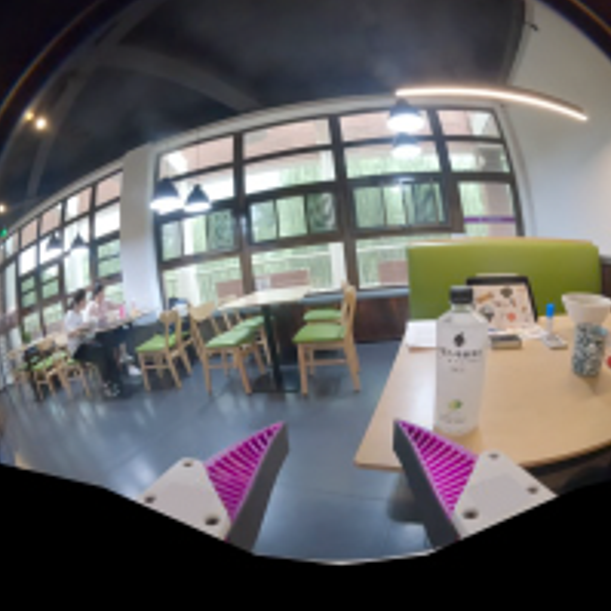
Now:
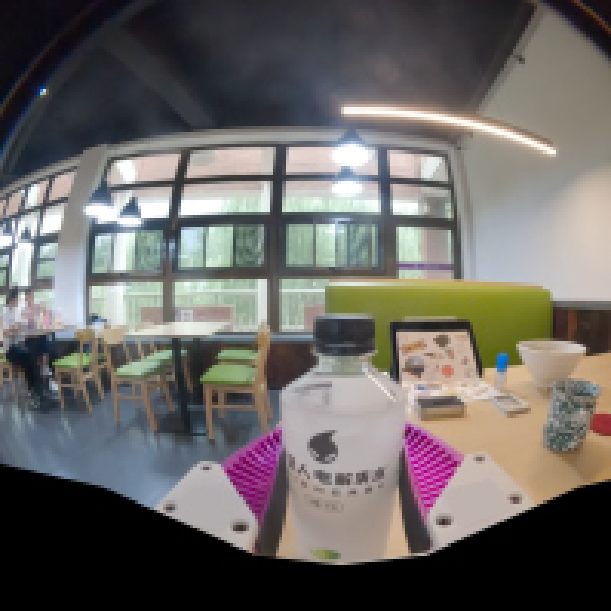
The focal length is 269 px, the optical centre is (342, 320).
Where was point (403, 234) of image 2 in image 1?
[465, 190]
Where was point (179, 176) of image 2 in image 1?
[237, 157]
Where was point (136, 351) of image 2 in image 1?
[223, 323]
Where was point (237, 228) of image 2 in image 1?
[307, 197]
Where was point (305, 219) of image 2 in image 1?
[370, 182]
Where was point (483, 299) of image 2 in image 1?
[541, 254]
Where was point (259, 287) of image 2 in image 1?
[333, 249]
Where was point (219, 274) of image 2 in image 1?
[294, 242]
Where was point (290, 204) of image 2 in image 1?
[352, 169]
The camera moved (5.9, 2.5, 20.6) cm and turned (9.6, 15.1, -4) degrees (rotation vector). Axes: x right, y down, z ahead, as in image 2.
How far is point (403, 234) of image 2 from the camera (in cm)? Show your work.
In image 1: (465, 190)
Lens distortion: too large to triangulate
Depth ≈ 313.5 cm
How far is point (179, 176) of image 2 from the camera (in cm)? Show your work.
In image 1: (237, 157)
Lens distortion: too large to triangulate
Depth ≈ 253.1 cm
